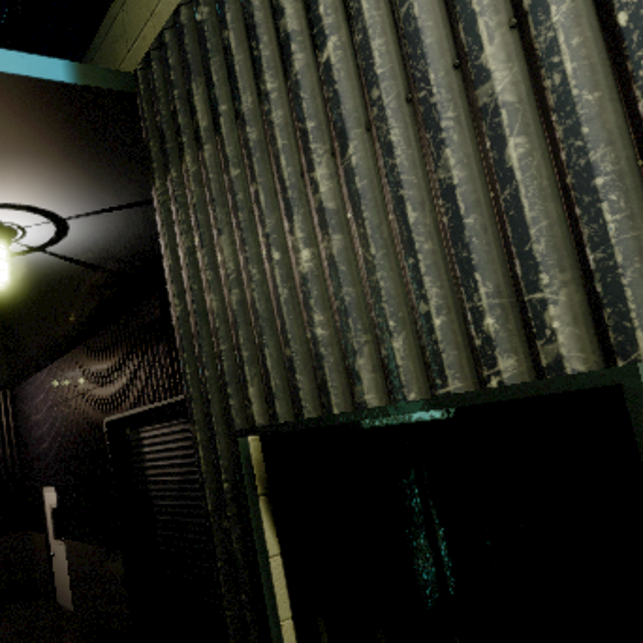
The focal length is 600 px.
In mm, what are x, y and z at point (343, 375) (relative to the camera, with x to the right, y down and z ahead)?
(60, 182, 2052)

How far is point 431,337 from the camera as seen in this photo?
70.0 inches

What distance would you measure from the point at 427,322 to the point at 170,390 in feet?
19.7

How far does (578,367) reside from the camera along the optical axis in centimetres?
148

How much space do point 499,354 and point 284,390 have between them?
0.91 m

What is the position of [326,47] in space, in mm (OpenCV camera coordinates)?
(2, -898, 2040)

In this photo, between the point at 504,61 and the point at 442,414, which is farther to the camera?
the point at 442,414

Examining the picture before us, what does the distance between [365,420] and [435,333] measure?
1.48 feet

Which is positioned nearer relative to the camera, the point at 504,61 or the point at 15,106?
the point at 504,61

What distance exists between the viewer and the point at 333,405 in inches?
82.4

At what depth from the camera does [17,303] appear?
6.52 meters

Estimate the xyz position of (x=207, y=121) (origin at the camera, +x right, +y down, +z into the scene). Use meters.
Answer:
(-0.51, -0.87, 2.61)

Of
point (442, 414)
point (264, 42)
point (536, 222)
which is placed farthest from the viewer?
point (264, 42)

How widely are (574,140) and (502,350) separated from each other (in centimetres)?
51

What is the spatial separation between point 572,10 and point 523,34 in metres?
0.11

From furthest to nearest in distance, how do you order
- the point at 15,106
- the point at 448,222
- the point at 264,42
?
the point at 15,106 > the point at 264,42 > the point at 448,222

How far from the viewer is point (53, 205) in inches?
166

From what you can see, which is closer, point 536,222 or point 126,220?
point 536,222

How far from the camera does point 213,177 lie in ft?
8.52

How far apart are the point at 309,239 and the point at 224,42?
992 mm

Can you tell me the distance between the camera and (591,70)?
144 centimetres

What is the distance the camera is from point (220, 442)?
2.66 meters

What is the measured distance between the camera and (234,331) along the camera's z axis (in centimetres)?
254
